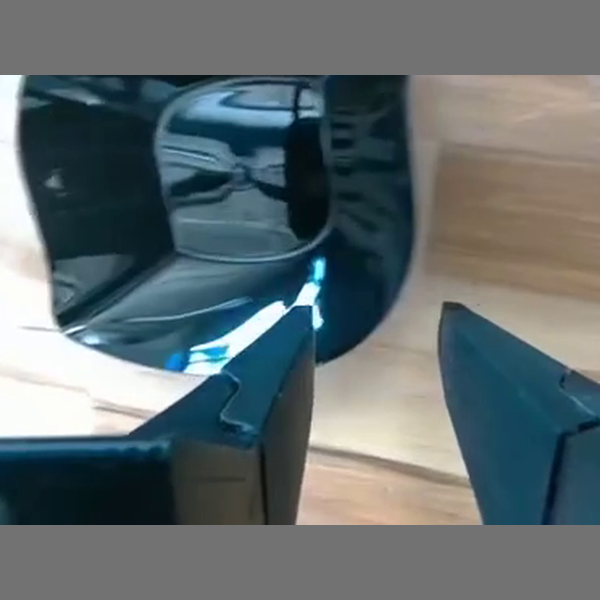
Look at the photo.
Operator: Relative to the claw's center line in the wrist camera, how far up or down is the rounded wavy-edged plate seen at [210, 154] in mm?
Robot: Up: 31 mm.
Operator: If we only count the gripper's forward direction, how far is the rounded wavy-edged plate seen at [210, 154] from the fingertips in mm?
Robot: Approx. 24 mm.
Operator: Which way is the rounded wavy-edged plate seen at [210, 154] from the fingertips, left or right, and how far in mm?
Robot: Left: 39 mm.
